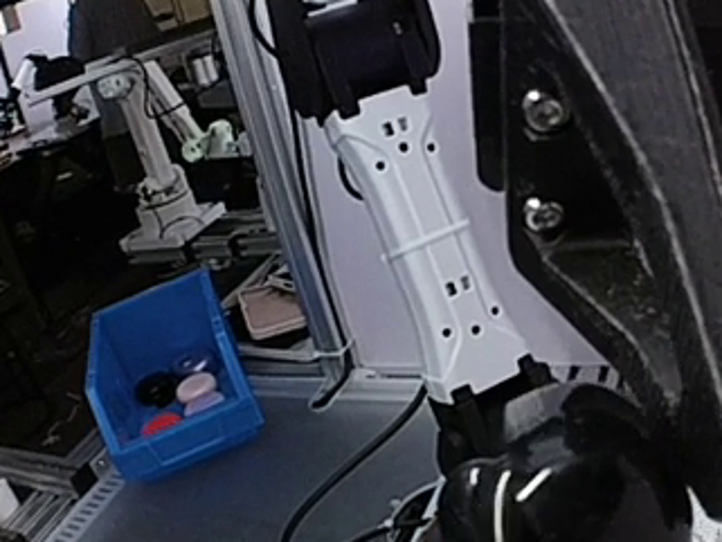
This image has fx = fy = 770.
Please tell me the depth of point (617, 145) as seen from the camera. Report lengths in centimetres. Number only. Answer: 8.6
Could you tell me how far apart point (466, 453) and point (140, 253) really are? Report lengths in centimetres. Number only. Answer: 98.7
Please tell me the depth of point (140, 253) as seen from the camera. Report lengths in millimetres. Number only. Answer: 1338
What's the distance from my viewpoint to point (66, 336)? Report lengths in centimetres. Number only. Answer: 336.8
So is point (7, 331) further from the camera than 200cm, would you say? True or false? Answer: true
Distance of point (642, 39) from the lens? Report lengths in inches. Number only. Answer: 3.4
